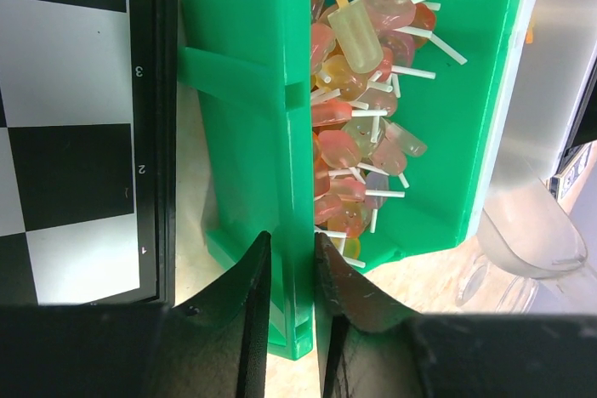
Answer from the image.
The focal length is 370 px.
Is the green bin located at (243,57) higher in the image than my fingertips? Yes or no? yes
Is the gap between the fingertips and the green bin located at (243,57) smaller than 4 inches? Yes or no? yes
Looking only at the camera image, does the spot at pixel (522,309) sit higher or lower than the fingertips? lower
